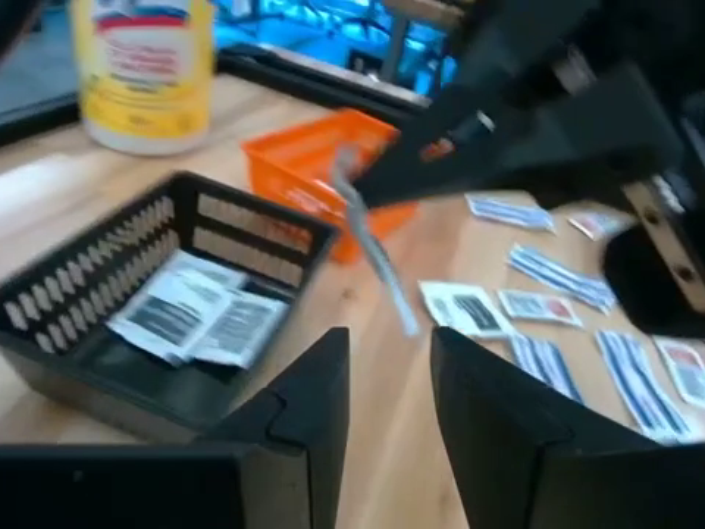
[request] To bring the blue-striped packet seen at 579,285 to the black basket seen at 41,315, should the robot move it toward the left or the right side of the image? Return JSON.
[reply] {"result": "left"}
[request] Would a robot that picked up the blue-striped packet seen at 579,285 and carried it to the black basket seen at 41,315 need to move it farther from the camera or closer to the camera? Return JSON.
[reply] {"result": "closer"}
